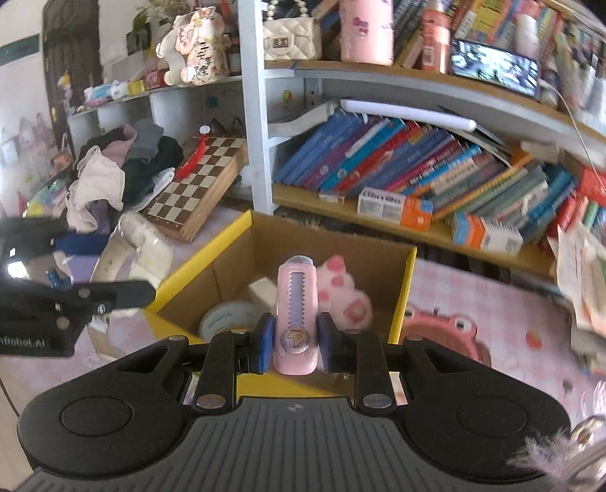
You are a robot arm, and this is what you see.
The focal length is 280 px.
Input: From the camera's point of view, is the point at 305,52 or the brown-and-cream checked chessboard at 197,182 farther away?
[a] the brown-and-cream checked chessboard at 197,182
[b] the point at 305,52
Output: a
Input: From the camera's point of view, is the pink cutter at 295,322 or the yellow-rimmed brown box at 405,288 farther away?
[a] the pink cutter
[b] the yellow-rimmed brown box
Output: b
Input: From the camera's point of view, is the point at 53,190 or the point at 94,293 farther away?
[a] the point at 94,293
[b] the point at 53,190
Output: b
Input: From the camera's point of view, is the point at 497,105 or the point at 223,81 farther away?
[a] the point at 223,81
[b] the point at 497,105
Output: a
Input: From the camera's point of view, is the point at 77,184 or the point at 481,391 farther away?
[a] the point at 481,391
[b] the point at 77,184
Output: b
Input: Measure the point at 497,105 to the point at 305,52, straight line.
[a] 20.8 cm
[b] 36.7 cm
[c] 11.8 cm
[d] 64.8 cm
Output: b
Input: Tell me how far it is between the yellow-rimmed brown box at 405,288 and the pink cutter at 295,322.
[a] 26.7 cm
[b] 41.7 cm
[c] 17.1 cm
[d] 65.0 cm
Output: c
